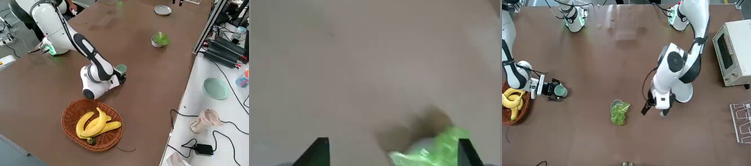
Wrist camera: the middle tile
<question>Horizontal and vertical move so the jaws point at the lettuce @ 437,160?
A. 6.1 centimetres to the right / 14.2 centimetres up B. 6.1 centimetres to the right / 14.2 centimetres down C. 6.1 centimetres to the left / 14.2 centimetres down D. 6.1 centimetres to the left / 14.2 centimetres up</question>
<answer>B</answer>
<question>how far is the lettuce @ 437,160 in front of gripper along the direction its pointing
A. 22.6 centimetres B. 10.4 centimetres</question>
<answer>A</answer>
